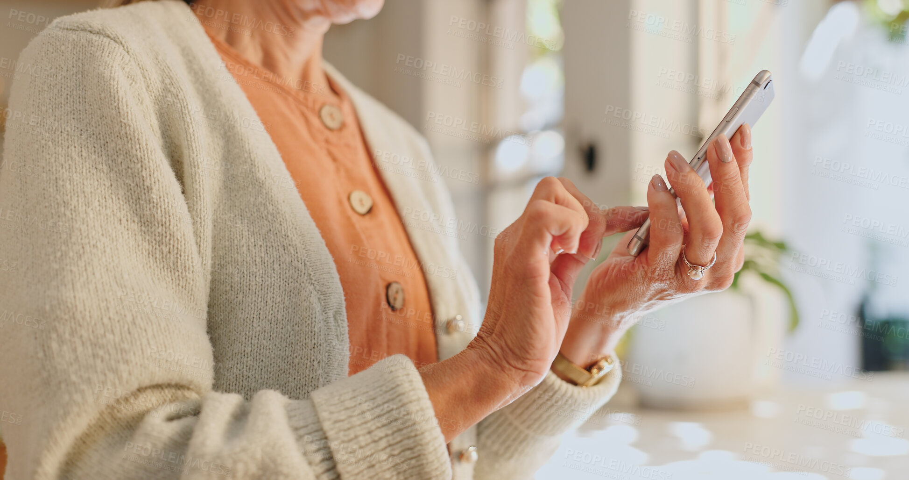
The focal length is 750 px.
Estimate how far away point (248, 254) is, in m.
0.491
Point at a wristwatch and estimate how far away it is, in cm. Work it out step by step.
Pixel: (583, 373)
Endpoints: (553, 368), (608, 372)
Size in pixels = √((608 - 553)² + (372 - 368)²) = 55 px
Physical size ≈ 4.4 cm
Depth = focal length · physical size / size in pixels = 750 · 4.4 / 55 = 60.0 cm
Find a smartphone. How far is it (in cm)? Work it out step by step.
Pixel: (728, 128)
Endpoints: (628, 252), (770, 75)
Size in pixels = √((770 - 628)² + (252 - 75)²) = 227 px
Physical size ≈ 15.0 cm
Depth = focal length · physical size / size in pixels = 750 · 15.0 / 227 = 49.6 cm
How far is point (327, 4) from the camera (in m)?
0.617
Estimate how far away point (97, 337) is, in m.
0.397
